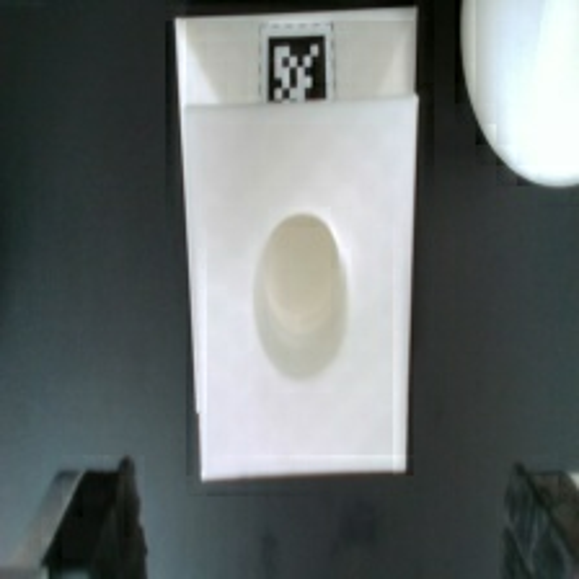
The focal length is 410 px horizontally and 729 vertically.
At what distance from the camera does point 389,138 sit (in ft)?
0.330

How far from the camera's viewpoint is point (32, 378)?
175 millimetres

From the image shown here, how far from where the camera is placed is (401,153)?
0.101m

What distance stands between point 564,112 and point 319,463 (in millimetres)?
85

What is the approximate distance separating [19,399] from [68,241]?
4.7 centimetres

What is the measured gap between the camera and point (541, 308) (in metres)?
0.173

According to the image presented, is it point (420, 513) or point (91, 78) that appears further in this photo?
point (420, 513)

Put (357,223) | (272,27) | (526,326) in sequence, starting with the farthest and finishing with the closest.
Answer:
(526,326) → (272,27) → (357,223)

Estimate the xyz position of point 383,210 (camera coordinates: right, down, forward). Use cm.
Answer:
(2.3, -1.1, 10.3)

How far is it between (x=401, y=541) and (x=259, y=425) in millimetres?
107

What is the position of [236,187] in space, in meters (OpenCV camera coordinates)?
(-0.014, -0.014, 0.103)

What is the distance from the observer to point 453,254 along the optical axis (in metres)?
0.169

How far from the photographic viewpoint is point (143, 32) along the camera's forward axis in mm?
155

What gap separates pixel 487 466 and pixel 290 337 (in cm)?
11.8

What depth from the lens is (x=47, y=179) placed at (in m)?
0.163

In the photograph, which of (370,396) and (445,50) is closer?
(370,396)

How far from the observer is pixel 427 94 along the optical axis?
160mm

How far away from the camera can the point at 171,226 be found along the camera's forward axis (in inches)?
6.54

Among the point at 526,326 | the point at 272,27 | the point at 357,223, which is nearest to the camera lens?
the point at 357,223

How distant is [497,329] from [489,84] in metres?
0.074

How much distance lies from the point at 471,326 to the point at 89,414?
0.166m

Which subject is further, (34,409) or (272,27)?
(34,409)

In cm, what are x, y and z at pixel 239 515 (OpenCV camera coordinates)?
(-2.5, 5.9, 18.6)
